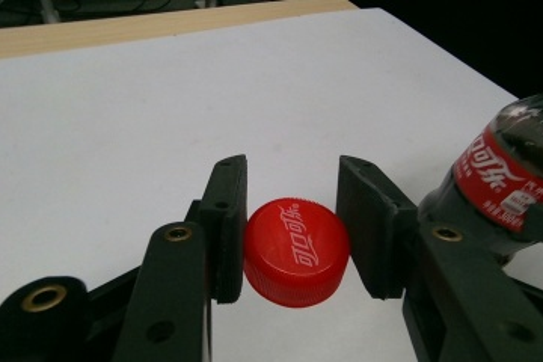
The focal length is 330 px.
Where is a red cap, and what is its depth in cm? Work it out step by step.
Position in the image: (296, 249)
Edge pixels: (294, 307), (299, 198)
Size in pixels = √((299 - 294)² + (307 - 198)²) = 109 px
Physical size ≈ 2.9 cm
Depth = focal length × physical size / size in pixels = 330 × 2.9 / 109 = 8.8 cm
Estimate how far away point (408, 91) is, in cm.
42.0
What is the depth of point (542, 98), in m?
0.16
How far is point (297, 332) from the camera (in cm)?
21.7
